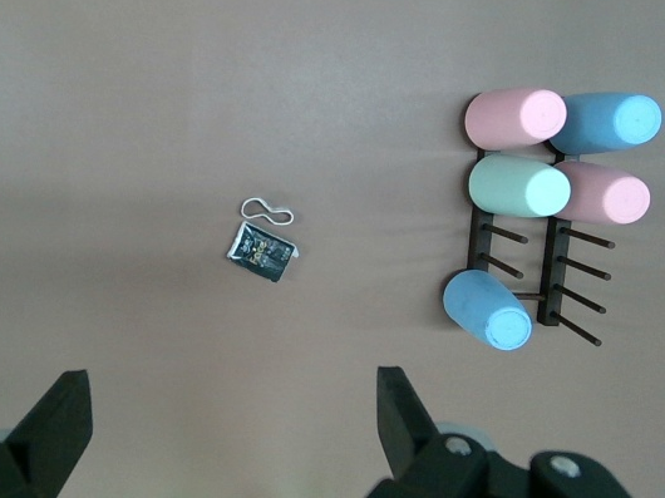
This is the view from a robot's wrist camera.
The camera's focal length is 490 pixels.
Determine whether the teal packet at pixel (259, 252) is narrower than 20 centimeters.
yes
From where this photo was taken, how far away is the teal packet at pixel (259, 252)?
Depth: 0.631 meters.
